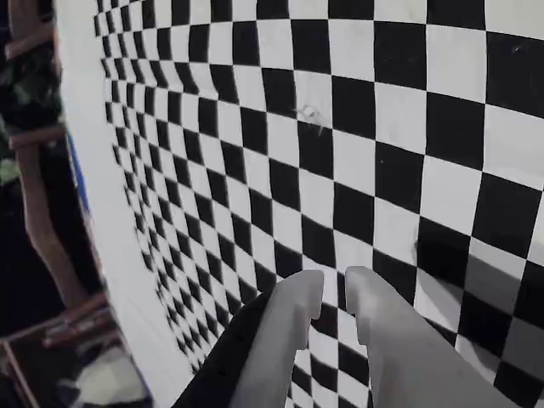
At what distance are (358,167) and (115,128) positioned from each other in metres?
0.276

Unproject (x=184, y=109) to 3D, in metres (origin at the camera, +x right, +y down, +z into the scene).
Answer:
(-0.069, -0.051, 0.251)

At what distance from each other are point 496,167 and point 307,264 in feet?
0.351

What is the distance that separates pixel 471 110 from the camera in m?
0.121

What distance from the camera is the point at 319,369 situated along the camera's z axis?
0.230 meters

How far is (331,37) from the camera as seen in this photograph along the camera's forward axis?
151 mm

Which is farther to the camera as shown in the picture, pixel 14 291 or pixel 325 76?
pixel 14 291

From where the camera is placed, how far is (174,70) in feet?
0.801

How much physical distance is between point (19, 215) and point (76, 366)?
535mm

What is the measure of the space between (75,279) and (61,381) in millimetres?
631

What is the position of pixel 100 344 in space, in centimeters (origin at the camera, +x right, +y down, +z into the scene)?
(-64.6, 45.4, 127.0)

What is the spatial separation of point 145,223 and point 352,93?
0.883 ft

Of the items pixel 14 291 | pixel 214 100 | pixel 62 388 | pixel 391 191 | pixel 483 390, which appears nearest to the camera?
pixel 483 390

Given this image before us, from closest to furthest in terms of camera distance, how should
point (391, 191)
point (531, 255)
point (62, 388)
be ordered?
1. point (531, 255)
2. point (391, 191)
3. point (62, 388)

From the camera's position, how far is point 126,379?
3.844ft

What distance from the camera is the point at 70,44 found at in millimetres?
425

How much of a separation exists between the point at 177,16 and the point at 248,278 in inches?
5.90

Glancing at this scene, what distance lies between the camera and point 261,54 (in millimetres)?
183

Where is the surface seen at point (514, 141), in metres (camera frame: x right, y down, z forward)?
(0.056, -0.016, 0.113)

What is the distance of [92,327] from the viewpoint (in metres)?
1.156

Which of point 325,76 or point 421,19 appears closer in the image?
point 421,19

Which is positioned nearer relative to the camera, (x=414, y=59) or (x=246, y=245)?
(x=414, y=59)

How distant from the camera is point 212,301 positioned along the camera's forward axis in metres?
0.310
